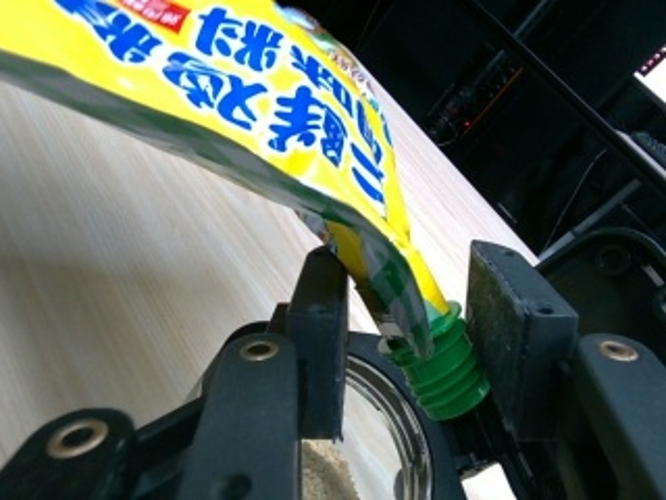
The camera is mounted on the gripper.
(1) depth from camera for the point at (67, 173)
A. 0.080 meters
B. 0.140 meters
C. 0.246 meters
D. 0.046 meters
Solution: C.
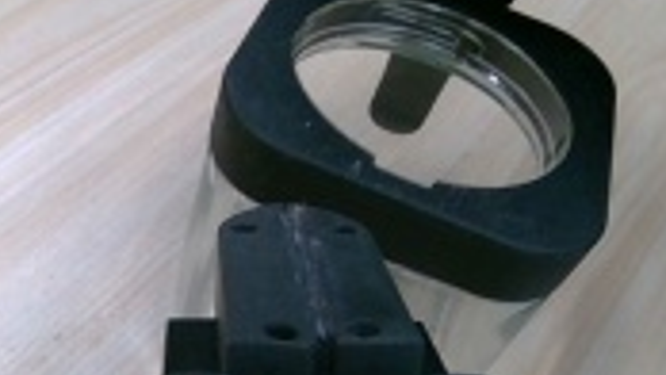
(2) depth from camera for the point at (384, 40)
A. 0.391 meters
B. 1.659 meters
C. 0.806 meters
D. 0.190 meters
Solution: D.
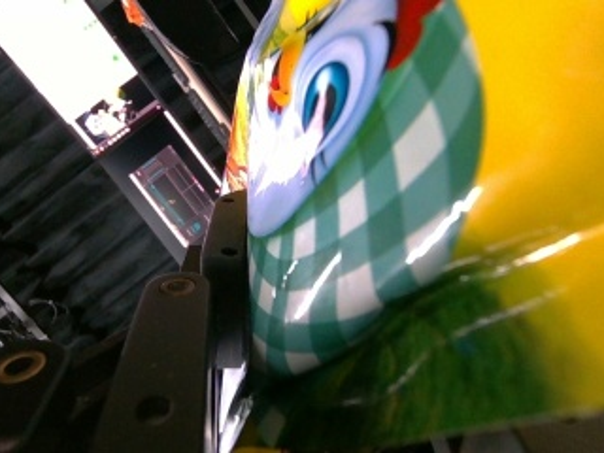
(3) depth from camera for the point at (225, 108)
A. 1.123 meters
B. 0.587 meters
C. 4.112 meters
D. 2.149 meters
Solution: A.
